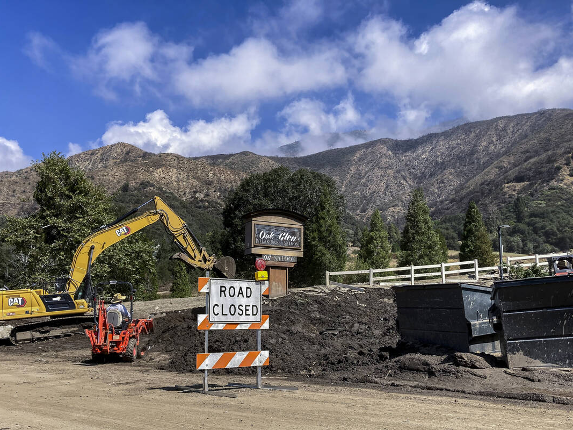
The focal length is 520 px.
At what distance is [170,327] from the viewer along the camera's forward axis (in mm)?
18892

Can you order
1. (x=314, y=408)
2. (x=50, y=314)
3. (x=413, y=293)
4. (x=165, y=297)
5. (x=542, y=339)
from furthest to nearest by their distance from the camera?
1. (x=165, y=297)
2. (x=50, y=314)
3. (x=413, y=293)
4. (x=542, y=339)
5. (x=314, y=408)

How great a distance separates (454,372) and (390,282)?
22.0 meters

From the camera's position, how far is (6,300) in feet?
60.2

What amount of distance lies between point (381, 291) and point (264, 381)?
53.5 ft

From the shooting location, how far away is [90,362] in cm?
1539

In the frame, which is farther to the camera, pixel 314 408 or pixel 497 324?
pixel 497 324

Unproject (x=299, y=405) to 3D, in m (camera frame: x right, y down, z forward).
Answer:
(0.20, 2.85, 7.88)

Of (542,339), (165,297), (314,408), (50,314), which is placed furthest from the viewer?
(165,297)

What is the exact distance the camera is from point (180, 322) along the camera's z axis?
2013 cm

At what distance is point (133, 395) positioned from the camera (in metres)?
8.94

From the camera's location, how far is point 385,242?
44386 millimetres

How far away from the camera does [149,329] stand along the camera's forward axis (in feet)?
62.7

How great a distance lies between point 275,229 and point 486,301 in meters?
15.5

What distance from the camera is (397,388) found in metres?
9.52

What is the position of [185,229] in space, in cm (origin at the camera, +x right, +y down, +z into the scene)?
(-445, 65, 2304)

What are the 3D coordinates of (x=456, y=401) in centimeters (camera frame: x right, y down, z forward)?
(261, 286, 809)

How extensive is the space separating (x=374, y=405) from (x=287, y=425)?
6.32ft

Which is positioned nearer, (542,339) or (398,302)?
(542,339)

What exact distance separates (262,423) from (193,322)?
13.1 m

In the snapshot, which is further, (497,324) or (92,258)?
(92,258)

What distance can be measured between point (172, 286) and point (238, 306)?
39.3 meters

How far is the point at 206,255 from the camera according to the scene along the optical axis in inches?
917
